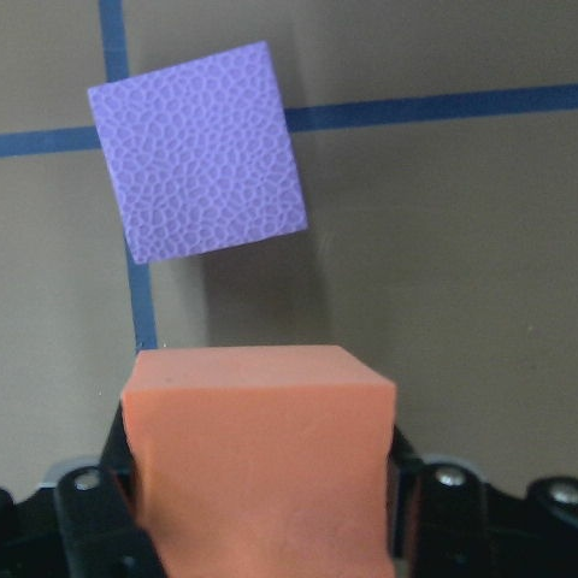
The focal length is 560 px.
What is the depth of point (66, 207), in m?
0.252
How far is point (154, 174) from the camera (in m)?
0.181
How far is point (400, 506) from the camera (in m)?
0.118
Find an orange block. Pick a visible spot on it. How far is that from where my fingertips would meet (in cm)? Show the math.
Where the fingertips would meet: at (250, 423), depth: about 15.9 cm
Orange block: at (260, 444), depth: about 12.3 cm
Forward = object depth - fingertip depth = 12.3 - 15.9 = -3.6 cm
Right of the fingertips: about 0.0 cm
Down from the fingertips: about -0.4 cm
Straight-line distance = sqrt(forward^2 + right^2 + down^2) = sqrt((-3.6)^2 + 0.0^2 + (-0.4)^2) = 3.6 cm
